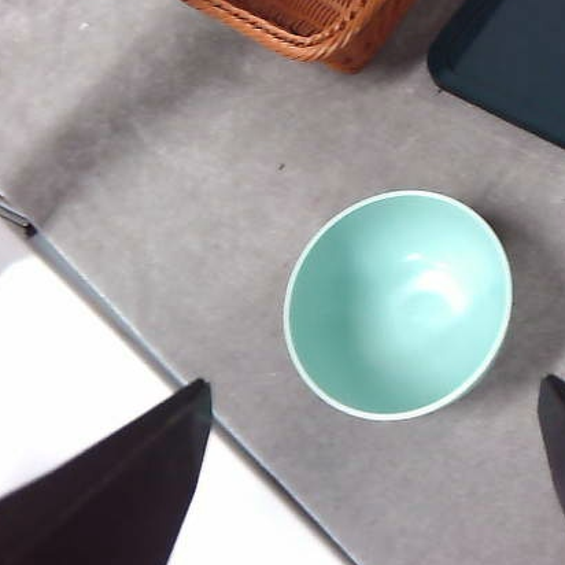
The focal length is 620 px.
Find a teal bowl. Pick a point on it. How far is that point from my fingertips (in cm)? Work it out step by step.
Where the fingertips would meet: at (379, 397), depth: about 12.3 cm
Teal bowl: at (398, 299), depth: about 36.9 cm
Forward = object depth - fingertip depth = 36.9 - 12.3 = 24.6 cm
Right of the fingertips: about 1.3 cm
Down from the fingertips: about 0.1 cm
Total distance = sqrt(forward^2 + right^2 + down^2) = sqrt(24.6^2 + 1.3^2 + 0.1^2) = 24.6 cm
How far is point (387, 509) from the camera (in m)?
0.326
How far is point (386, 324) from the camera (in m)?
0.364
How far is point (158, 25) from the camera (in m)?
0.549
